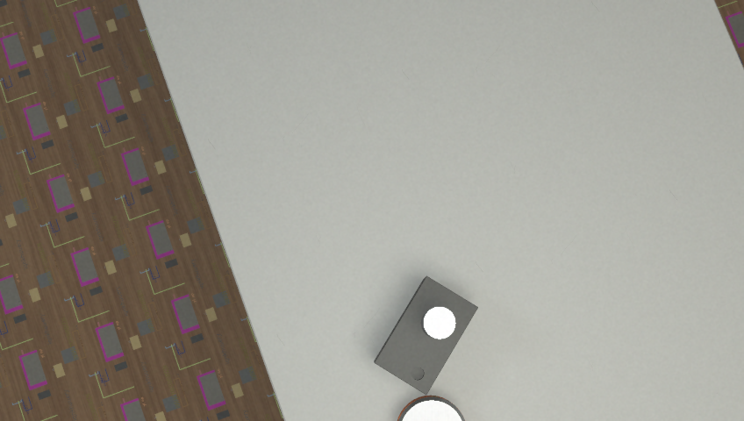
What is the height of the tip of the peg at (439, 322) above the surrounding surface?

about 0.057 meters

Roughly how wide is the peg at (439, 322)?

about 0.036 meters

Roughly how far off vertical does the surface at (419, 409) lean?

about 89°

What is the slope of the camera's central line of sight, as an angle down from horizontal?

about 83°

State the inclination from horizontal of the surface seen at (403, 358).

about 0°

